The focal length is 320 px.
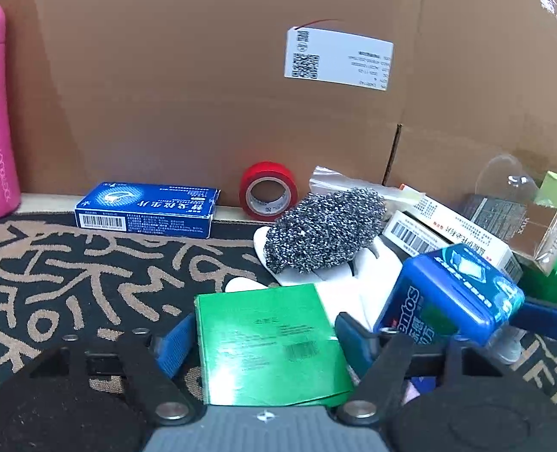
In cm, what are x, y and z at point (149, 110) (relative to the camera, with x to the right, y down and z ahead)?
(-10.3, -9.4, 22.9)

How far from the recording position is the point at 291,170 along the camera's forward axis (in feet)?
0.872

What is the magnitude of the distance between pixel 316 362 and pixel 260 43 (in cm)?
21.0

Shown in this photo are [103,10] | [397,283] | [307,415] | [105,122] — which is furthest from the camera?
[105,122]

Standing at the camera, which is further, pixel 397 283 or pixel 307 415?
pixel 397 283

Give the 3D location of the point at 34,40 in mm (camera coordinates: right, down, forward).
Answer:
(-207, -165, 178)

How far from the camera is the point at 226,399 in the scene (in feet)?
0.342

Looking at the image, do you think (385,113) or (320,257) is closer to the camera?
(320,257)

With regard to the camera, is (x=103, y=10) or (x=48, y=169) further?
(x=48, y=169)

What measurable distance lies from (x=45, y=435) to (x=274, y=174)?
0.230 meters

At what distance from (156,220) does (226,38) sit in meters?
0.145

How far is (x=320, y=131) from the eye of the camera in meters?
0.247

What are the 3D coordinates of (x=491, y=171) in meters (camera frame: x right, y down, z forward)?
(0.220, -0.059, 0.272)

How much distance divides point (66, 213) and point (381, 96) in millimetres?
283

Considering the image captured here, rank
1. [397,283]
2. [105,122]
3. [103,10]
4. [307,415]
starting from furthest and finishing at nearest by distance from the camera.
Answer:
[105,122], [103,10], [397,283], [307,415]

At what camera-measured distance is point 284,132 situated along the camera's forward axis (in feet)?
0.809

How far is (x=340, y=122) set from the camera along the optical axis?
0.243 meters

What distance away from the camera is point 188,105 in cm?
23.0

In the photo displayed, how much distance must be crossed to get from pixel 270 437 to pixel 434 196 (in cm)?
29.0

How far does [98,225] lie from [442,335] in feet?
0.777

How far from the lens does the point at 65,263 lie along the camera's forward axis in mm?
180

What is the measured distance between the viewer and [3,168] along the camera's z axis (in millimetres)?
205

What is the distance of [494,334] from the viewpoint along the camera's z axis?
106mm
